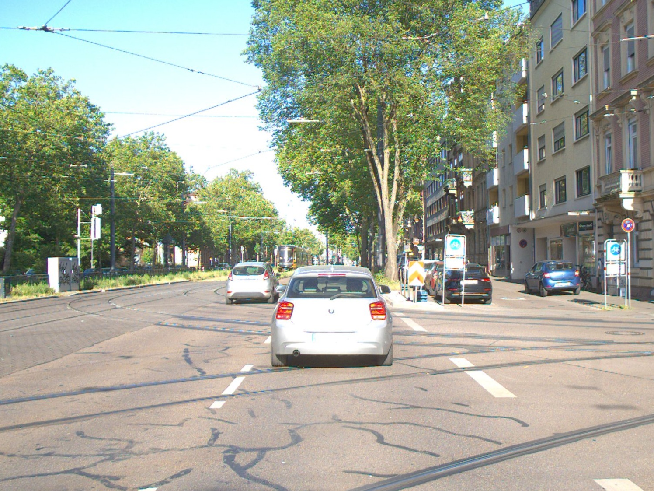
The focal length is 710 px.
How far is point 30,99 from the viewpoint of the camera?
188 ft

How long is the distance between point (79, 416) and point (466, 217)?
59.1 meters

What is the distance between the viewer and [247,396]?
7901 mm

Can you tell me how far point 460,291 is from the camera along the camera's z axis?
25.0 meters

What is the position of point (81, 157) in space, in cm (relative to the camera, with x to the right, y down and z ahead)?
(-1997, -681, 5861)

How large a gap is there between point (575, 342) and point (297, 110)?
26227 mm

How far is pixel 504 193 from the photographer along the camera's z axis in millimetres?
52085

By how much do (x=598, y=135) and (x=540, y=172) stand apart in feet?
35.1

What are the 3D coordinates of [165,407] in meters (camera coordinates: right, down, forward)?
(-1.67, 1.59, 7.39)

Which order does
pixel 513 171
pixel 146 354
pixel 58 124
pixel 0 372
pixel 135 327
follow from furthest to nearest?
pixel 58 124, pixel 513 171, pixel 135 327, pixel 146 354, pixel 0 372

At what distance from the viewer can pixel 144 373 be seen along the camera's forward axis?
972cm

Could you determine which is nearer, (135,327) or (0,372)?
(0,372)

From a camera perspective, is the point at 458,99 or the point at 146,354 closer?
the point at 146,354

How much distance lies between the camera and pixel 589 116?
31.7 m

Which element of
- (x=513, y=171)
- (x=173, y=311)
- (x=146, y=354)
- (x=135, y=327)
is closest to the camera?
(x=146, y=354)

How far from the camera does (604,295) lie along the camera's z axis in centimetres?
2909

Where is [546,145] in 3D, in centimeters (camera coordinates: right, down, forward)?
(1279, -552, 4062)

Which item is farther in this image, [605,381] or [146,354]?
[146,354]

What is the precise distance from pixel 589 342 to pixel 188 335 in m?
7.91

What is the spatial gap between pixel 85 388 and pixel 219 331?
683 centimetres

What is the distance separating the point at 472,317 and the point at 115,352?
971 centimetres

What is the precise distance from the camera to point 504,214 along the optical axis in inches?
2031

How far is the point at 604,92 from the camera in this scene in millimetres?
30723
